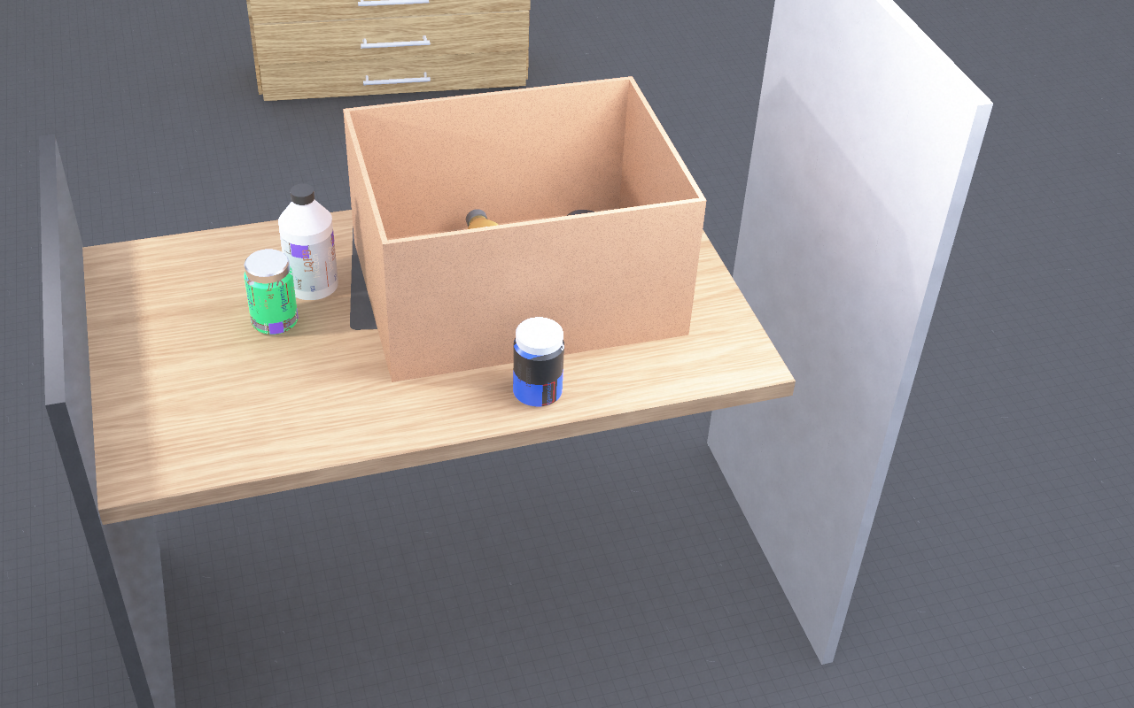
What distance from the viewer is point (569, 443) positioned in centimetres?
258.4

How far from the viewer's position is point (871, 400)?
6.216ft

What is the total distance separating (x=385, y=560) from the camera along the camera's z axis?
7.736ft

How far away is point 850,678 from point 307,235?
1.15 m

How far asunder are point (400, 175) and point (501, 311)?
0.994 ft

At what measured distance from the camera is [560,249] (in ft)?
5.42

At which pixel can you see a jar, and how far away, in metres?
(538, 362), 1.640 metres

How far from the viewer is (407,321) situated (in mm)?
1661

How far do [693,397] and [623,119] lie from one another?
43.8 cm

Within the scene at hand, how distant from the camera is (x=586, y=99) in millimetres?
1872

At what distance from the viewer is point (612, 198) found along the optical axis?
78.77 inches

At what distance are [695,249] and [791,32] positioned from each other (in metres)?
0.43

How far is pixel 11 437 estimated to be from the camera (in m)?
2.54

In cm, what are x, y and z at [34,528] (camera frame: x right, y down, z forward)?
(-93.4, 30.7, 238.1)

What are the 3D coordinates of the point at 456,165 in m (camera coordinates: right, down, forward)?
(-0.153, -0.263, 1.886)

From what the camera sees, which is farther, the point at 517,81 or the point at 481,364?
the point at 517,81

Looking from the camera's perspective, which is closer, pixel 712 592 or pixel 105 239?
pixel 712 592

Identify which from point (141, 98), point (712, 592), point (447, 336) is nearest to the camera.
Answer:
point (447, 336)
